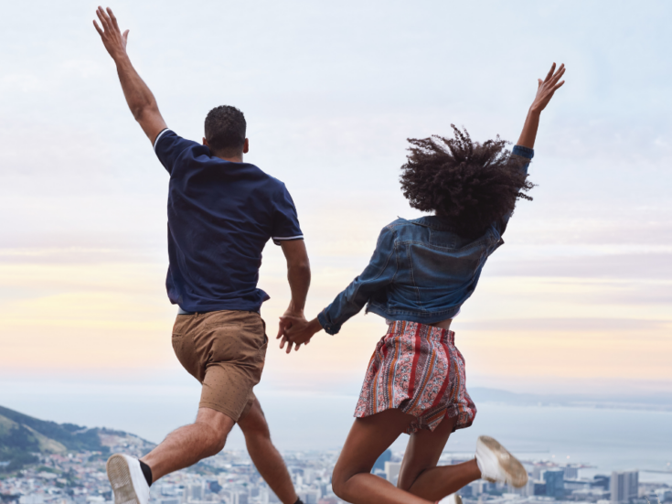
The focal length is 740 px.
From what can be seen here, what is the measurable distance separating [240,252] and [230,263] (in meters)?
0.07

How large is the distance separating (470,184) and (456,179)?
0.07 meters

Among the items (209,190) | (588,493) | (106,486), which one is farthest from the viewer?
(588,493)

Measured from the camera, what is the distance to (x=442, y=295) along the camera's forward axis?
335 centimetres

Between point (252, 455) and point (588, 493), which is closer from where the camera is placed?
point (252, 455)

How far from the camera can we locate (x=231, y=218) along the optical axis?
3.61 meters

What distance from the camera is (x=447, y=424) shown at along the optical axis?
3.48 meters

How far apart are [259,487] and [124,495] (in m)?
3.29

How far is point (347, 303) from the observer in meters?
3.54

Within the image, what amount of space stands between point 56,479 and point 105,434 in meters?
3.63

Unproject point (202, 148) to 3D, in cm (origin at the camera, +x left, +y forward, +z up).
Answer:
(68, 378, 53)

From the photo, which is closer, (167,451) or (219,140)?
(167,451)

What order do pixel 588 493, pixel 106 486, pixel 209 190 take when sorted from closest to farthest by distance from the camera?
pixel 106 486 → pixel 209 190 → pixel 588 493

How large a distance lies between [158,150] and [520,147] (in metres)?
1.87

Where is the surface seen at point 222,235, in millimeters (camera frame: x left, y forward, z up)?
(549, 3586, 80)

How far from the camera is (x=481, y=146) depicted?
341cm

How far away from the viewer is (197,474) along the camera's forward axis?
7812 mm

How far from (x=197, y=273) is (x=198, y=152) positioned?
621mm

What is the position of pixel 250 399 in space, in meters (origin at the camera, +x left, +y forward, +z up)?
(0.44, 3.84, -0.76)

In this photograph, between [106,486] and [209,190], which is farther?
[209,190]

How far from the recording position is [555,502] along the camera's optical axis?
8241mm

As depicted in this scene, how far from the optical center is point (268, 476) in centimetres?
417

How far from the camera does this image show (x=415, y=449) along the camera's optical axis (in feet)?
11.6
